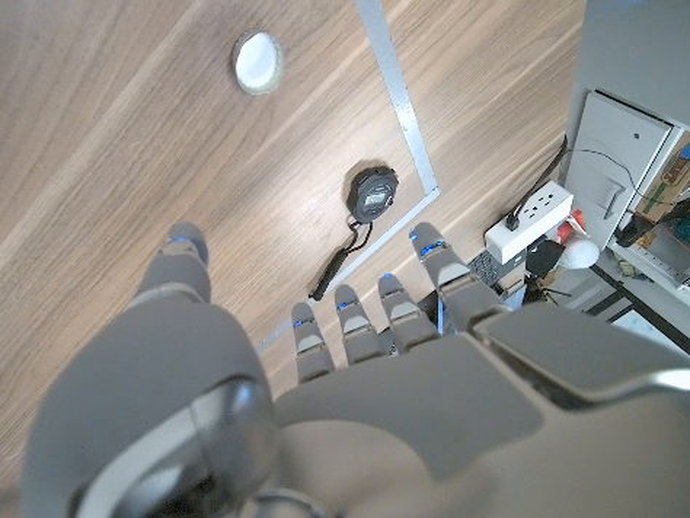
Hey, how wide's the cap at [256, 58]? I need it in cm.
4
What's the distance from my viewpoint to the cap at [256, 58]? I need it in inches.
10
